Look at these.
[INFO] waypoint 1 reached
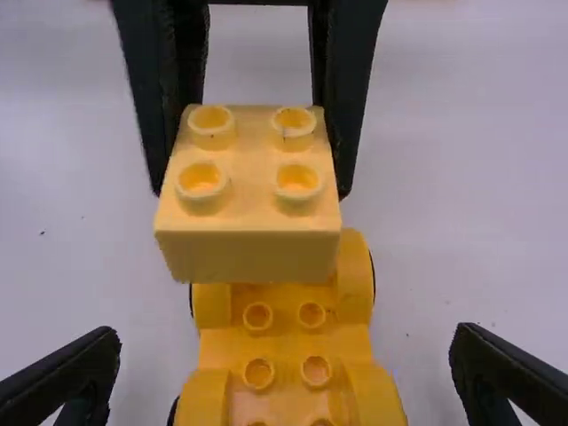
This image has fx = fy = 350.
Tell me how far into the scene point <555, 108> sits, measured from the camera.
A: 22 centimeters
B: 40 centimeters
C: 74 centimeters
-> A
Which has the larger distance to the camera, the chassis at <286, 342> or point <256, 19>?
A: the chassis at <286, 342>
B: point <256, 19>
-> B
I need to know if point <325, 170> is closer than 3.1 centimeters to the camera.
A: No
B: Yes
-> A
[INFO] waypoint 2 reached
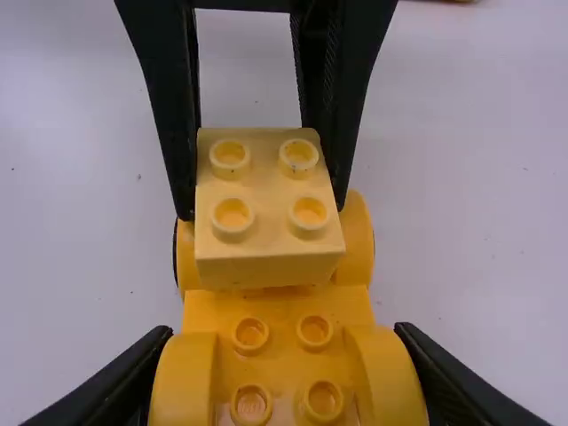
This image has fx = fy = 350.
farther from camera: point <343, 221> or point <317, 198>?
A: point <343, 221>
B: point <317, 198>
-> A
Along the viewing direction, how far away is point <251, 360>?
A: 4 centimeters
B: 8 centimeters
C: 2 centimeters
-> B
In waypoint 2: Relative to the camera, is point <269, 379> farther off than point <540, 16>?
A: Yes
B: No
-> B
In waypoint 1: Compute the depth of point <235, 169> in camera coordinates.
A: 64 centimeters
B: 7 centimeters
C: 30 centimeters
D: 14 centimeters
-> B
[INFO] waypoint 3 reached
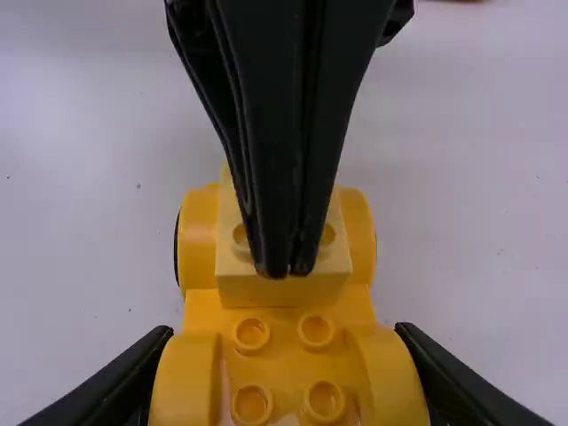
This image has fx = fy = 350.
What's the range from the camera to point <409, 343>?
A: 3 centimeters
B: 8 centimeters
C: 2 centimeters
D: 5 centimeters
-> B
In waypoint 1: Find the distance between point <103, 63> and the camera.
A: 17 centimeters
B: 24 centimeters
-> B
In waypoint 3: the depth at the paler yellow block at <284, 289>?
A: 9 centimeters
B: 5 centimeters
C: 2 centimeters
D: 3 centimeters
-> A
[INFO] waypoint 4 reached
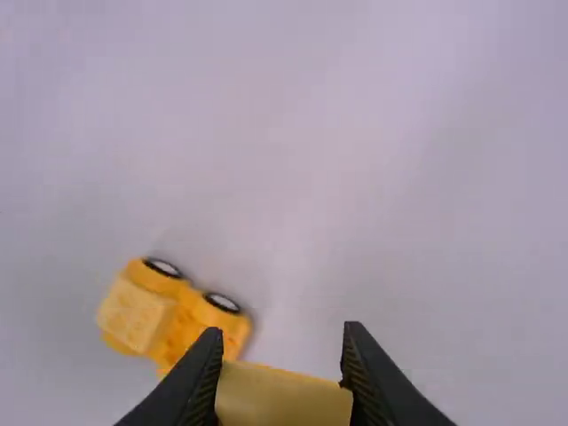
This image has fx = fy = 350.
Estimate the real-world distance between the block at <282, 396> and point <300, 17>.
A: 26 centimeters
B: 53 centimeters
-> A
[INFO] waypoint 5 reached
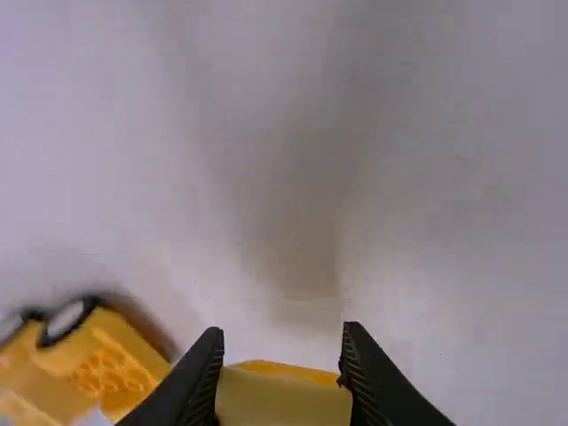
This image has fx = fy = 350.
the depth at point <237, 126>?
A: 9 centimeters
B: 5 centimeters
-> A
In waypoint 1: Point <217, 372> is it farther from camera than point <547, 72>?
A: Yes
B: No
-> B
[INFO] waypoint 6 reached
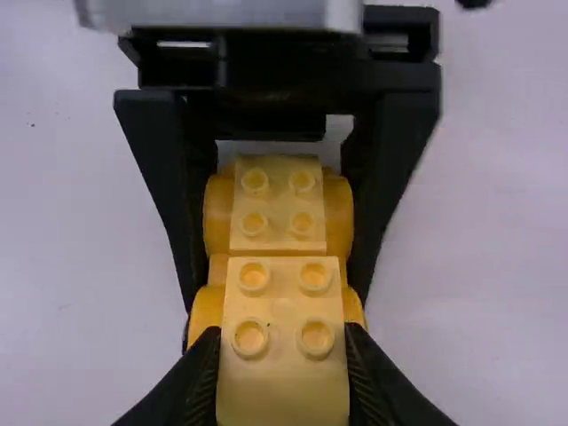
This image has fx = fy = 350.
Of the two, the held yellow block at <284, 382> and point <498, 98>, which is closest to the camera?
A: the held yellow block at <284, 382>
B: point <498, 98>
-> A
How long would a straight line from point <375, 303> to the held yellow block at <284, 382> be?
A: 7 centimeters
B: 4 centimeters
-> A
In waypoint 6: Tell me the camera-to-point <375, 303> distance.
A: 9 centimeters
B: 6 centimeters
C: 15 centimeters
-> C
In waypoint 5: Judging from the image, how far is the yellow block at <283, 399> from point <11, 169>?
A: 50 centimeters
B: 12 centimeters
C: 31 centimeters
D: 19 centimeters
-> B
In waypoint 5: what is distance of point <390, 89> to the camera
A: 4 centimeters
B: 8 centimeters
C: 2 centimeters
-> B
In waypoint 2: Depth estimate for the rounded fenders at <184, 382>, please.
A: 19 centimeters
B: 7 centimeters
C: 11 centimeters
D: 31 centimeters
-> B
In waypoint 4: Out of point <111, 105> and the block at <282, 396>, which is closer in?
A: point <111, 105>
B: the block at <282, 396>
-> B
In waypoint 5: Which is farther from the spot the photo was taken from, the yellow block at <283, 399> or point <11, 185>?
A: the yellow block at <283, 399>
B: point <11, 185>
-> B
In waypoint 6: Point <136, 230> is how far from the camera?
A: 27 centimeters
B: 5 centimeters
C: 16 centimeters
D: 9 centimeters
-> C
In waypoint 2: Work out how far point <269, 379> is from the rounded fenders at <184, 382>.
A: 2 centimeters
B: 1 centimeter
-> A
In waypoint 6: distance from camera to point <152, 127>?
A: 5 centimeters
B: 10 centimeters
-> B
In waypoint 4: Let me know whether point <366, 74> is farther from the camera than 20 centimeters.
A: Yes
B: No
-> A
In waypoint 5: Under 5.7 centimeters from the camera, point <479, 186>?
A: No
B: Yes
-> A
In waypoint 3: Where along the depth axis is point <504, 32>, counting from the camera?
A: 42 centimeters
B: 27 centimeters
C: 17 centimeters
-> B
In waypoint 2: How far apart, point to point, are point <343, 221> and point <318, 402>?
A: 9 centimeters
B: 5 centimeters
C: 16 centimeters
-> B
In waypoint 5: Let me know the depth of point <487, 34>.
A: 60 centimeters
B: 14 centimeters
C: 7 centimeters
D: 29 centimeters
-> C
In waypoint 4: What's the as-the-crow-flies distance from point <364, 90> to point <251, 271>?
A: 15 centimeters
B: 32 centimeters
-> A
